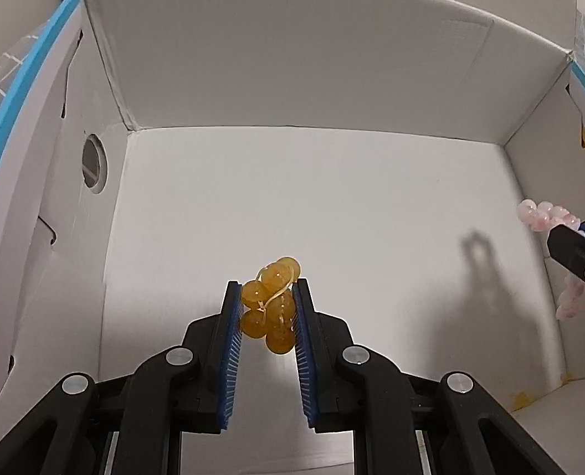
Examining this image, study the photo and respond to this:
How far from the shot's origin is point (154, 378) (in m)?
0.068

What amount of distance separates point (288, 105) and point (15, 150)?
0.171m

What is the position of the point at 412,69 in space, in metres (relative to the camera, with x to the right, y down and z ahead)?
(0.080, -0.106, 0.191)

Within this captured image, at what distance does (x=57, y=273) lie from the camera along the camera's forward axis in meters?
0.121

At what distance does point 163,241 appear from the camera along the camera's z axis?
0.623 feet

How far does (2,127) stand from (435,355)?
0.237 meters

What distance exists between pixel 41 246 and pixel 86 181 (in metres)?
0.057

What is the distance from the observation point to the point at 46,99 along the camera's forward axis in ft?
0.329

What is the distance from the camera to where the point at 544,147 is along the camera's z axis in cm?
21.9

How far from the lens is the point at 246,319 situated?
116 mm

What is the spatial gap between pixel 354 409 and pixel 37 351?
0.377 feet

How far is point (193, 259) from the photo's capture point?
0.188 m

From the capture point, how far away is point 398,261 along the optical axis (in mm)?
207

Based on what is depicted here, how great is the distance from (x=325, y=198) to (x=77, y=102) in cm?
15.6

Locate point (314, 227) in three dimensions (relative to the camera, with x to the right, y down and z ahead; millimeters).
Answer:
(14, -6, 207)

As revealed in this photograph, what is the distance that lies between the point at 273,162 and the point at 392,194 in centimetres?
8.4

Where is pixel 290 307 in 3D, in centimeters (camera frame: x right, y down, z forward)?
(-0.1, 2.4, 11.5)

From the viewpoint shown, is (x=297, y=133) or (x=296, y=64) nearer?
(x=296, y=64)

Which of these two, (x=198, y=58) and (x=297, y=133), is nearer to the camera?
(x=198, y=58)

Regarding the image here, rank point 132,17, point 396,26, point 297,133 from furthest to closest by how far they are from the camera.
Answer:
point 297,133 → point 396,26 → point 132,17

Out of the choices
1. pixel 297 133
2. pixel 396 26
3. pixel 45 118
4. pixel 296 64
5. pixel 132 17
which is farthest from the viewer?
pixel 297 133

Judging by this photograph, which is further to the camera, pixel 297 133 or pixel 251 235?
pixel 297 133

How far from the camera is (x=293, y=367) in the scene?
0.174 meters
